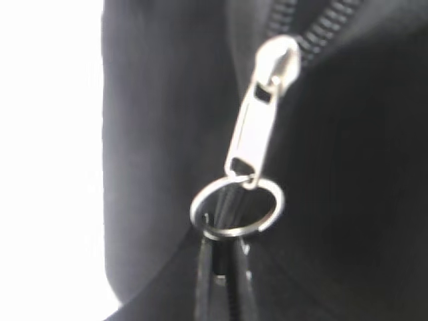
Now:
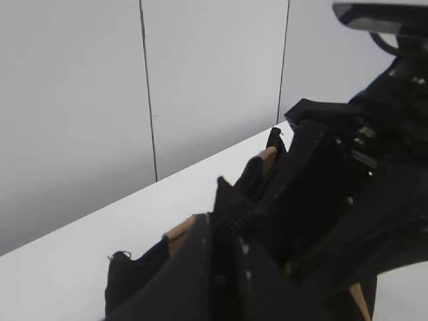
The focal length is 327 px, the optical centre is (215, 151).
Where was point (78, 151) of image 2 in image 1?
out of view
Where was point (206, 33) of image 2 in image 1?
out of view
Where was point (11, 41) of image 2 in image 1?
out of view
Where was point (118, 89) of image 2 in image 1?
out of view
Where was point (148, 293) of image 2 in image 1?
on the gripper
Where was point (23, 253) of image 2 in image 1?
out of view
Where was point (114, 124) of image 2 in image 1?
out of view
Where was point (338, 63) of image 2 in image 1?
out of view
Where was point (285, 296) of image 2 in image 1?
on the gripper
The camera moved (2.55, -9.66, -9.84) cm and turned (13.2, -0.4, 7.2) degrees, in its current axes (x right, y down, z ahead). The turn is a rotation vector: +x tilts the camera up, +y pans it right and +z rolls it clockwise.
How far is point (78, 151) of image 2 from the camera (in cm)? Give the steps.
Match in image 1: out of view, so can't triangulate
Depth by eye ≈ 51.9 cm
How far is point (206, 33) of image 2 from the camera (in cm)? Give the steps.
Match in image 1: out of view, so can't triangulate
Depth by eye ≈ 62.5 cm
